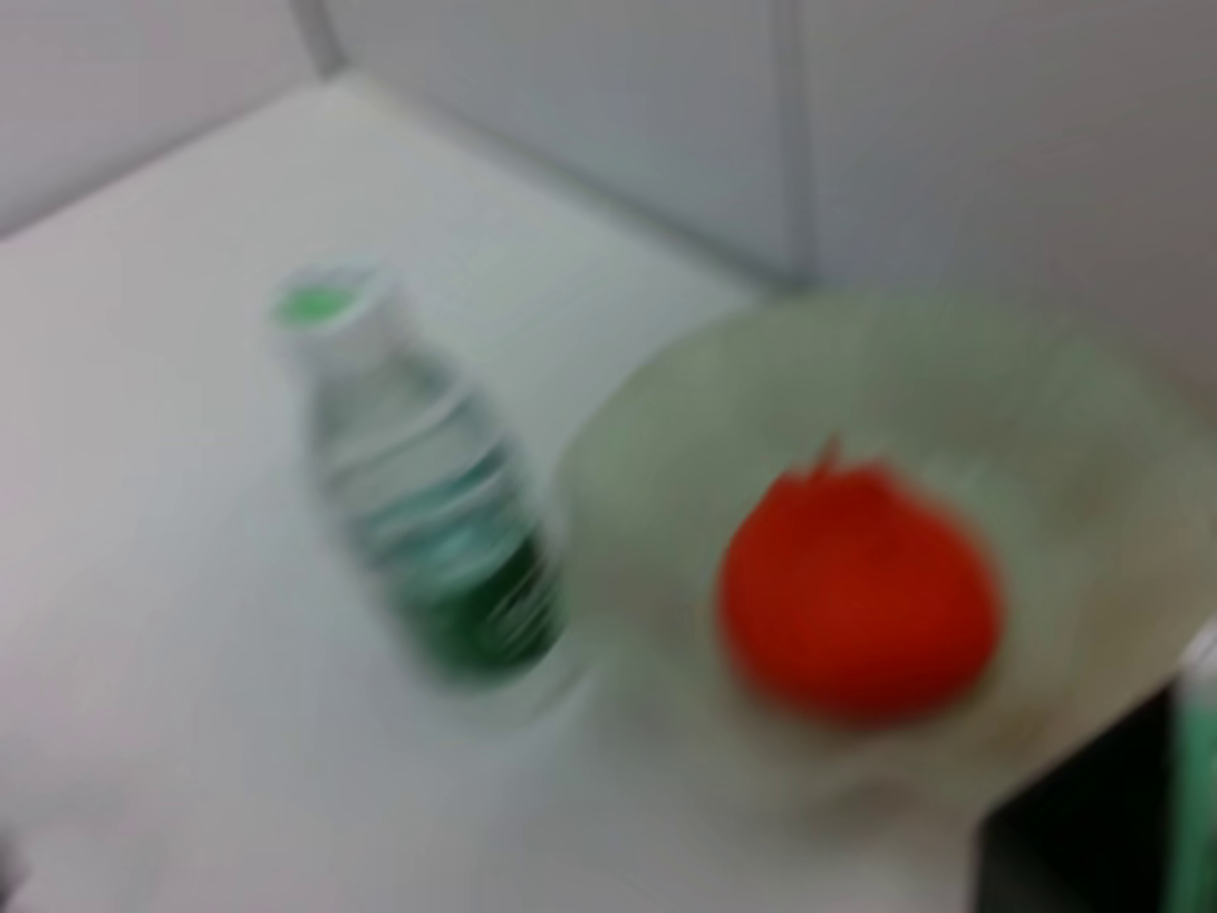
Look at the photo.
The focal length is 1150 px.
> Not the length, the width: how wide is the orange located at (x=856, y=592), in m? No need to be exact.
0.09 metres
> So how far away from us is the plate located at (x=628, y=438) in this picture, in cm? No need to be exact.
41 centimetres
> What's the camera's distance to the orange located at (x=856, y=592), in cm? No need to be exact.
35 centimetres
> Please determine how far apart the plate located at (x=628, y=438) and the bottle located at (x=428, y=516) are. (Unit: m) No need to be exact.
0.09 metres
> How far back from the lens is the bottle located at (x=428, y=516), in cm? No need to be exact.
34 centimetres
